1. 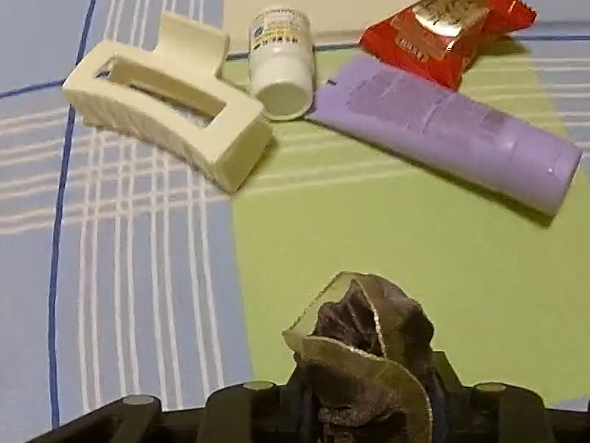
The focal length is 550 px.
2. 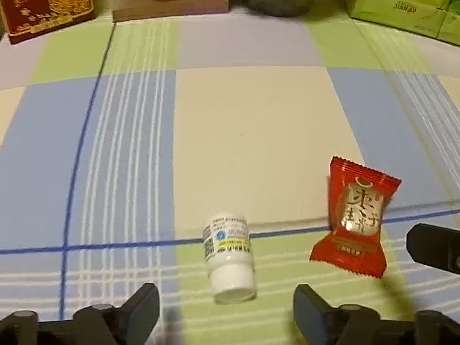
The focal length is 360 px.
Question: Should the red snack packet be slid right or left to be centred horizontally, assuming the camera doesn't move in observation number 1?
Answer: left

